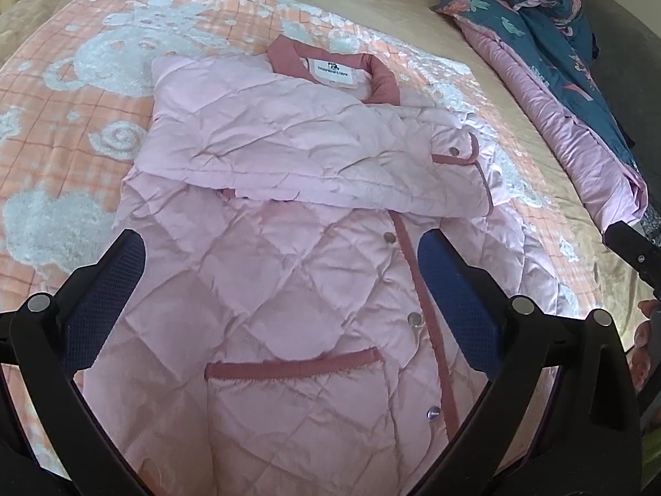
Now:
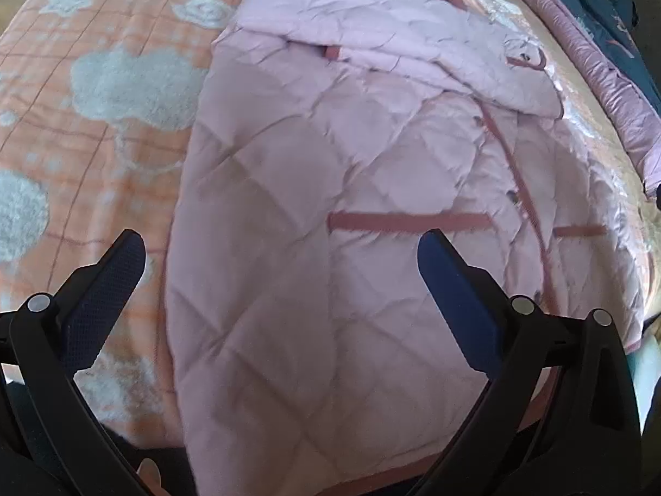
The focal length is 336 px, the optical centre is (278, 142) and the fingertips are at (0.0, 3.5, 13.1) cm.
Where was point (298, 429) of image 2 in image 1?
out of view
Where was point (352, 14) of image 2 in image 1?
[245, 156]
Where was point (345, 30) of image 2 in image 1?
[237, 175]
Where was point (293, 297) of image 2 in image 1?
[172, 432]
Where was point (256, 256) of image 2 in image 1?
[140, 404]
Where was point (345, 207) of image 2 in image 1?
[222, 358]
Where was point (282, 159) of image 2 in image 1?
[165, 320]
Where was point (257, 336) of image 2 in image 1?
[142, 458]
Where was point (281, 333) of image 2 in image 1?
[162, 458]
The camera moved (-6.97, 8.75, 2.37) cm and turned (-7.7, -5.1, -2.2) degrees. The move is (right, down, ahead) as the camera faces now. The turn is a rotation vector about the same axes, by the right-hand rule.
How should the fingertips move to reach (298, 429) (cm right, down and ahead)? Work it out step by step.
Same point in image 1: out of view, so can't triangulate
Estimated depth ≈ 11.6 cm
Right of the camera ≈ 1.0 cm
Down from the camera ≈ 13.6 cm
Offset = (right, down, depth) - fingertips = (1.0, 13.6, 11.6) - (0.0, 3.5, 13.1) = (1.0, 10.1, -1.5) cm
If I closed now, would that point be between the fingertips? no
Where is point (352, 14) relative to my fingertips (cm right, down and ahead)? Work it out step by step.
Same point in image 1: (245, 156)
Lens distortion: too large to triangulate
Estimated depth ≈ 29.0 cm
Right of the camera ≈ 6.8 cm
Down from the camera ≈ -11.9 cm
Offset = (right, down, depth) - fingertips = (6.8, -11.9, 29.0) - (0.0, 3.5, 13.1) = (6.8, -15.4, 15.9) cm
If I closed now, would that point be between the fingertips? no
